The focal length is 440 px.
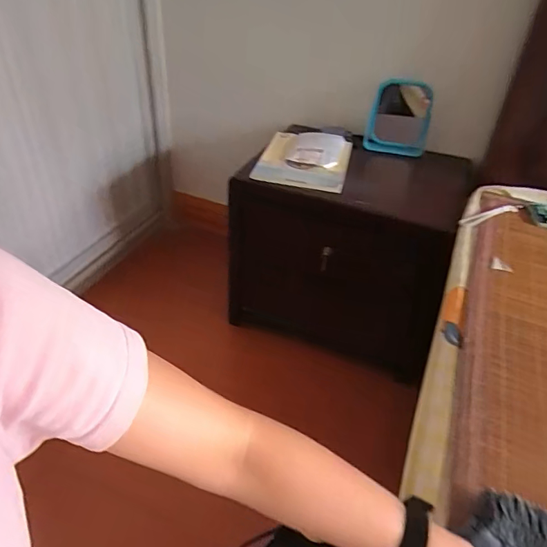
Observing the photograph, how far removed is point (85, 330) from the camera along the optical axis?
285 millimetres

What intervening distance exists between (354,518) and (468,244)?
0.64m

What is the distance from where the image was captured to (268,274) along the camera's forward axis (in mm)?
1160

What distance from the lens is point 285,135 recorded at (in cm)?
117.1

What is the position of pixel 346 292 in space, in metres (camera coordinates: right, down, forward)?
(0.183, 0.048, 1.113)

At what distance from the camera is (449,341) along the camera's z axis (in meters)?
0.67

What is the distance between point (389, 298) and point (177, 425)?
818 millimetres

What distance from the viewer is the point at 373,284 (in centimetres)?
106.7

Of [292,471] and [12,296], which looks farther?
[292,471]

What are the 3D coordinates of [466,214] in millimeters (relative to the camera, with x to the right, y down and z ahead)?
(400, -122, 919)

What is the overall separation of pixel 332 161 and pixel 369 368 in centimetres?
56.3

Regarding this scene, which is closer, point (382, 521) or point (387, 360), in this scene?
point (382, 521)

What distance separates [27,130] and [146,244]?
547 mm

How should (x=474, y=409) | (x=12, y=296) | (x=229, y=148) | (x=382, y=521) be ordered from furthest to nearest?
(x=229, y=148) > (x=474, y=409) > (x=382, y=521) > (x=12, y=296)

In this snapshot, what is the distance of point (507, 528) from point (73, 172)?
46.03 inches

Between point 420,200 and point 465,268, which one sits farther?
point 420,200

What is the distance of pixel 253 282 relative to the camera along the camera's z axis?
1.20 m

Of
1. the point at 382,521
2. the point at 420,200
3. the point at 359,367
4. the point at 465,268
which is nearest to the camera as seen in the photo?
the point at 382,521

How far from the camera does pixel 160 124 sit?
1.42 metres

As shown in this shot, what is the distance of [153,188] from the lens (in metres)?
1.55

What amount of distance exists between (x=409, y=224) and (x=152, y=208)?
93.9cm

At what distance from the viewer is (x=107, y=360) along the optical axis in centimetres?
28.7

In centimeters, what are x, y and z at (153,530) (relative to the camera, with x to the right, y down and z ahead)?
(-23.3, 50.0, 86.3)
